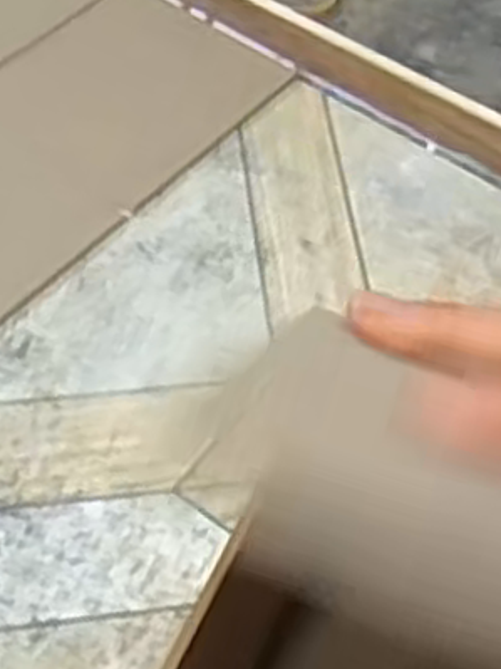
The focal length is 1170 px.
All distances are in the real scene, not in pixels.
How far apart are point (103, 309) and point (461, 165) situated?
0.523ft

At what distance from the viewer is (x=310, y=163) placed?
473 millimetres

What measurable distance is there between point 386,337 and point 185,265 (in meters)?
0.185

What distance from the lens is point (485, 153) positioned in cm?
47.0

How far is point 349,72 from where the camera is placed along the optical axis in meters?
0.491

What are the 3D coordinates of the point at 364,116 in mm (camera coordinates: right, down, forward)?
(49, -94, 493)

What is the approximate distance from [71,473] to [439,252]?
161 mm

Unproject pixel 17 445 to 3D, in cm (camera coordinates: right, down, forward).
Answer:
(-7.6, 3.5, 39.7)

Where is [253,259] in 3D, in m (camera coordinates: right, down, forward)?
(0.001, -0.029, 0.445)

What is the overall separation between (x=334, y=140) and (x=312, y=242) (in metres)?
0.059

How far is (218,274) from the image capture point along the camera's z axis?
1.446ft

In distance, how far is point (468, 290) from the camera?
43.6 cm

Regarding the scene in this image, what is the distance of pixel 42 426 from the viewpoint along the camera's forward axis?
1.317ft

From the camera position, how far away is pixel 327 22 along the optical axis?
513 millimetres

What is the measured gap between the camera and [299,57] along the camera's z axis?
0.506 meters

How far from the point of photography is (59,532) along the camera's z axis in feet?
1.243

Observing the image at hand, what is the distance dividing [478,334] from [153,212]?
0.717ft

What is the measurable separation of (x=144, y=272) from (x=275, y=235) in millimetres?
52
